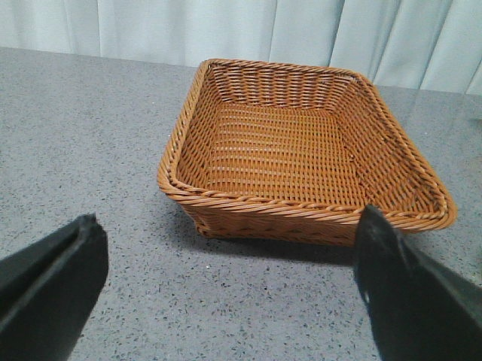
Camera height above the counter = 0.237 meters.
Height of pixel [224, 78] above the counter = 0.046 meters.
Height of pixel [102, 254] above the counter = 0.161 meters.
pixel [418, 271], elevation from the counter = 0.180 meters.
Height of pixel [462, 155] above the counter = 0.000 meters.
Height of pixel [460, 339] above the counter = 0.179 meters.
